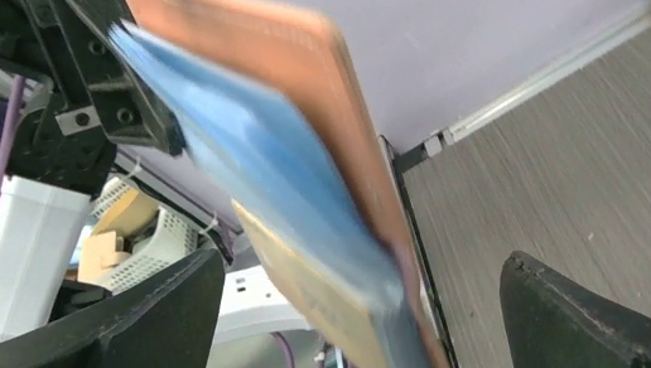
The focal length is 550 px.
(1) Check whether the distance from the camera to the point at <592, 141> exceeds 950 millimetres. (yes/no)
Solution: No.
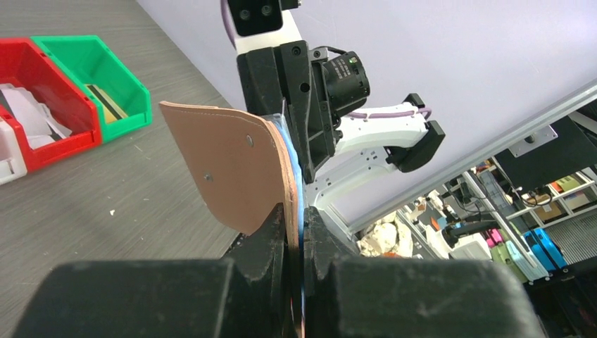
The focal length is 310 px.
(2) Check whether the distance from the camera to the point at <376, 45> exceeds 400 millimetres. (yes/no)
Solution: Yes.
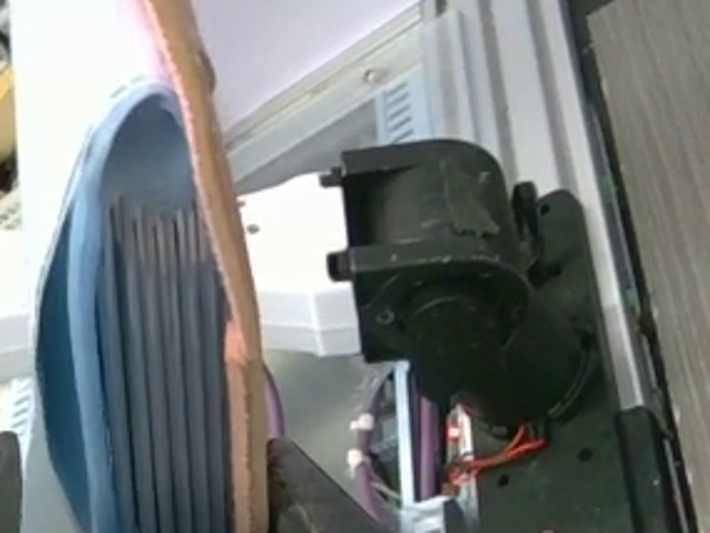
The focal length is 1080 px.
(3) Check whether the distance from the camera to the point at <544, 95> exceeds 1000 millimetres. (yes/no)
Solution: No.
